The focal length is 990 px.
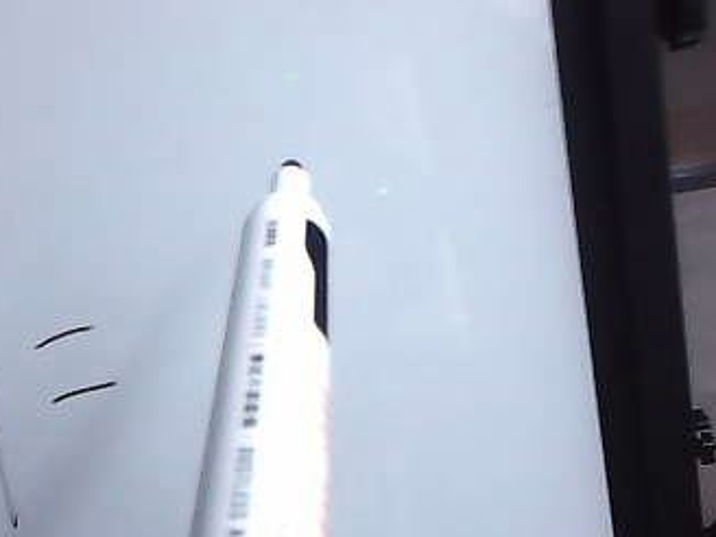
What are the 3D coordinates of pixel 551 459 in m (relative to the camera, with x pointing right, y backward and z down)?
(0.087, -0.453, 0.086)

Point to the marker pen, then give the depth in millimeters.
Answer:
[258,463], 114 millimeters

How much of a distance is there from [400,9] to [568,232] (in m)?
0.115

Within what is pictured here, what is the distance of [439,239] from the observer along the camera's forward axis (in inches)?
16.34

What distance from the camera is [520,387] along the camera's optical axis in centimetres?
43.9

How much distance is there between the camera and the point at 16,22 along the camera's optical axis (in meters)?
0.387

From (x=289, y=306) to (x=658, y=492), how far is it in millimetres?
343

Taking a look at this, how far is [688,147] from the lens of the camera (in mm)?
3056

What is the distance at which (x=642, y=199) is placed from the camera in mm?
391

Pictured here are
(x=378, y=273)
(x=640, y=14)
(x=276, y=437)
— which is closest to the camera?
(x=276, y=437)

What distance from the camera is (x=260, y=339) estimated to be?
134mm

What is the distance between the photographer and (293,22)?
0.385m

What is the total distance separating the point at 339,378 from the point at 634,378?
126 mm

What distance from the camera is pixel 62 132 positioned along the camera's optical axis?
40.1 cm

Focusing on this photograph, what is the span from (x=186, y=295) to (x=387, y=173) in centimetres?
10.1

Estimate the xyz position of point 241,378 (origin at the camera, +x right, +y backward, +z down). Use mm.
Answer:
(-15, -127, 14)

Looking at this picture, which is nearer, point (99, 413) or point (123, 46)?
point (123, 46)

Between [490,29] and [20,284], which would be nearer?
[490,29]
